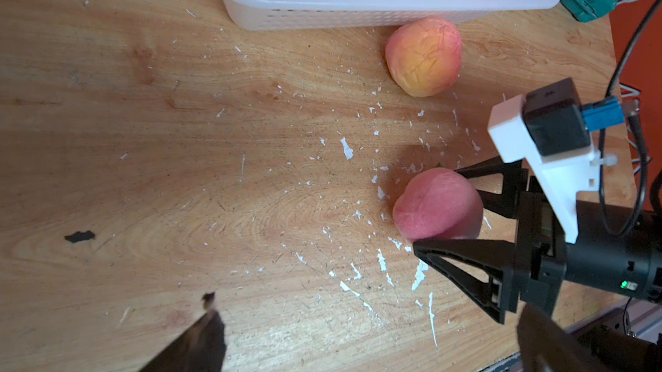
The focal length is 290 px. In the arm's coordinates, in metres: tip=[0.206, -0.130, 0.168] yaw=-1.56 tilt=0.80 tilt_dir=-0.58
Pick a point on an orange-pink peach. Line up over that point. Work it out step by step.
Orange-pink peach: pixel (423, 57)
Where the gripper would land: (264, 260)
Offset right in the image ≈ 0.117 m
Offset up in the image ≈ 0.162 m
Image right, in the arm's axes = (cos(yaw), sin(yaw)) = (cos(-1.56), sin(-1.56)) = (0.011, -1.000)
Image up, in the arm's axes = (-sin(yaw), cos(yaw)) = (1.000, 0.011)
Move = offset right × image right + offset up × image up = 0.117 × (0.011, -1.000) + 0.162 × (1.000, 0.011) = (0.163, -0.115) m
New position = tip + move = (0.206, -0.130) + (0.163, -0.115) = (0.369, -0.245) m
Length of the move = √(0.163² + (-0.115)²) = 0.199 m
Lined up to begin with (within 0.02 m)? 0.199 ≥ 0.02, so no
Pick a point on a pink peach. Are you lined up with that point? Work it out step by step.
Pink peach: pixel (437, 206)
Where the gripper would land: (264, 260)
Offset right in the image ≈ 0.119 m
Offset up in the image ≈ 0.039 m
Image right, in the arm's axes = (cos(yaw), sin(yaw)) = (cos(-1.56), sin(-1.56)) = (0.011, -1.000)
Image up, in the arm's axes = (-sin(yaw), cos(yaw)) = (1.000, 0.011)
Move = offset right × image right + offset up × image up = 0.119 × (0.011, -1.000) + 0.039 × (1.000, 0.011) = (0.040, -0.119) m
New position = tip + move = (0.206, -0.130) + (0.040, -0.119) = (0.246, -0.249) m
Length of the move = √(0.040² + (-0.119)²) = 0.126 m
Lined up (within 0.02 m)? 0.126 ≥ 0.02, so no
